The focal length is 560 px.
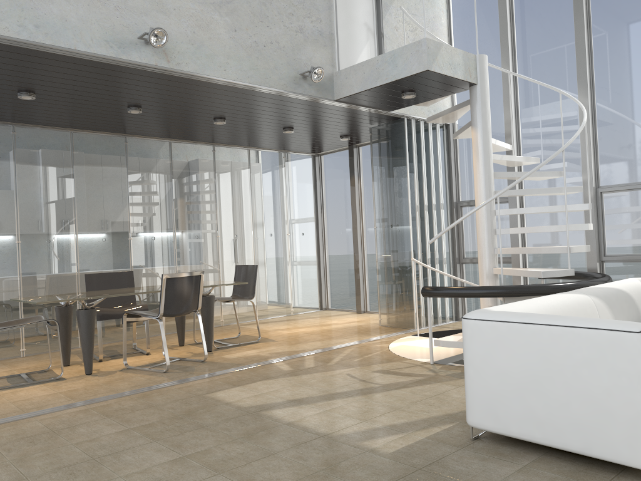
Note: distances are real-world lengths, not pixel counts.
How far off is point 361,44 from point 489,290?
11.2ft

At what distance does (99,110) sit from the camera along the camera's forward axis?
6.02 m

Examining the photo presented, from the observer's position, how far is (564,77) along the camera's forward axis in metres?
6.49

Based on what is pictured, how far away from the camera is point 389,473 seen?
105 inches

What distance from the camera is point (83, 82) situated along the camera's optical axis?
5041 millimetres

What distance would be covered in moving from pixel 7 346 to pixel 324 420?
4.50 metres

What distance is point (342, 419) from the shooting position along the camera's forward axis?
11.6 feet

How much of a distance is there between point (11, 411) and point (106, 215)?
341 centimetres

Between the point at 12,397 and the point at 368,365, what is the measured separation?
118 inches

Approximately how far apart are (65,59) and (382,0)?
3.87m

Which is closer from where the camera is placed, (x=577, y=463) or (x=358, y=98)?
(x=577, y=463)

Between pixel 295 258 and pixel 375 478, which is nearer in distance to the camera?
pixel 375 478

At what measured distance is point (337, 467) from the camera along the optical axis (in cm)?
278

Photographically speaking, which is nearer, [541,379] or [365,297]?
[541,379]

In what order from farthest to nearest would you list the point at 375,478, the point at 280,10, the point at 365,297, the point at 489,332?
the point at 365,297, the point at 280,10, the point at 489,332, the point at 375,478

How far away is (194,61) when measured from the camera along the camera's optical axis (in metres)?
4.93

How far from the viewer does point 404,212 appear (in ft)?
23.1

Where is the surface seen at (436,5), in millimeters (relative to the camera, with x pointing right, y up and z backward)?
(1556, 3150, -7439)

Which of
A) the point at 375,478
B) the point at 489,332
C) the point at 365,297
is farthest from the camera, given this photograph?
the point at 365,297

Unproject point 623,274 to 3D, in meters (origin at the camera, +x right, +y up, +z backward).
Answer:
(3.32, -0.37, -6.07)

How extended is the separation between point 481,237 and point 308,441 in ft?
10.9

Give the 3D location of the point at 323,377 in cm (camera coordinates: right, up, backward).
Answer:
(3, -116, -470)

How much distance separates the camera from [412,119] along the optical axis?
706cm
